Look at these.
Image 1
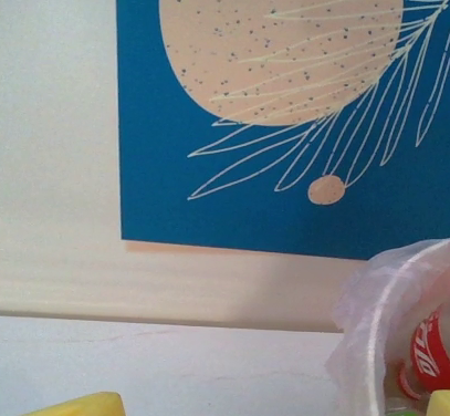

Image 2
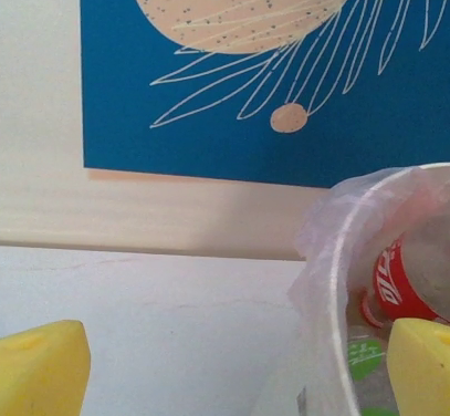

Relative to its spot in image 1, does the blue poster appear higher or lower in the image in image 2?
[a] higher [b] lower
[a] higher
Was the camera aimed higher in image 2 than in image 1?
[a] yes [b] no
[b] no
